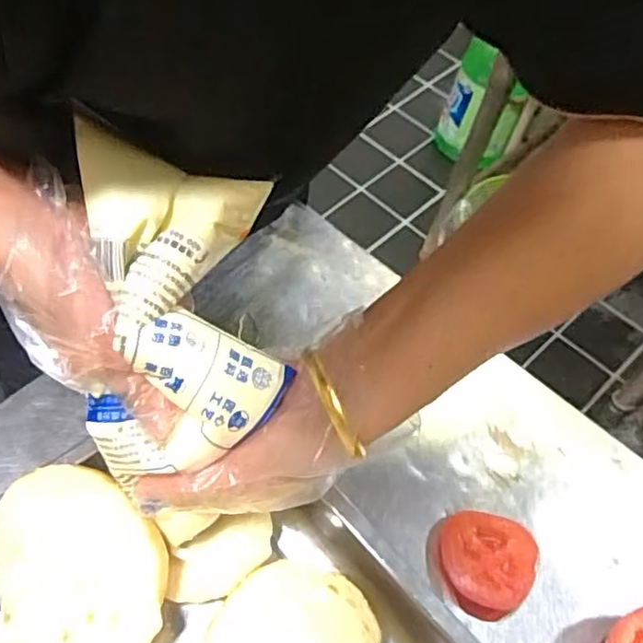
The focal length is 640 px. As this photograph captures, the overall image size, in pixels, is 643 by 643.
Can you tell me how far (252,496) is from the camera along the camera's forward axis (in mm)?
313

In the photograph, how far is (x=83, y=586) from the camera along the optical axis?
0.339m

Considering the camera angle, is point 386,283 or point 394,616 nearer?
point 394,616

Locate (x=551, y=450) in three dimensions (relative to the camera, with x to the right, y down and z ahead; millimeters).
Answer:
(157, 93, 465)

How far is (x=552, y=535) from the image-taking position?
17.01 inches

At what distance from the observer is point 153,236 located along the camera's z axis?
30.1cm

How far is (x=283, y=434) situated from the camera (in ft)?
1.000

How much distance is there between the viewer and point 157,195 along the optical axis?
30.1 centimetres

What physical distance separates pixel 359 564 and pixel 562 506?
0.151 m

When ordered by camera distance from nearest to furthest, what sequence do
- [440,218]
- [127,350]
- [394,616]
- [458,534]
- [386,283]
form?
[127,350] < [394,616] < [458,534] < [386,283] < [440,218]

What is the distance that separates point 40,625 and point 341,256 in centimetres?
35.1

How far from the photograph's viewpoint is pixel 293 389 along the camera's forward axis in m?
0.319

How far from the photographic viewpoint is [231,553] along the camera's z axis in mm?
371

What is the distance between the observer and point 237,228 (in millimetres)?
324

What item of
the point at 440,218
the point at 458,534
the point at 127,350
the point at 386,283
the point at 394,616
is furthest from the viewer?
the point at 440,218

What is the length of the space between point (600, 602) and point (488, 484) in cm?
9.6

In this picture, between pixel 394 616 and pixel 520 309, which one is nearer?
pixel 520 309

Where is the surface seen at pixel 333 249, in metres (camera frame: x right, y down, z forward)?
(0.006, -0.056, 0.543)

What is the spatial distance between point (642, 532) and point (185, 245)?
0.358 meters

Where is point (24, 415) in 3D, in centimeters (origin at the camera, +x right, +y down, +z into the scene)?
(-21.0, 6.7, 42.4)

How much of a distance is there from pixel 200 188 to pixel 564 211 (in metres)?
0.162

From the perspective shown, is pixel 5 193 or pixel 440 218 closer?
pixel 5 193
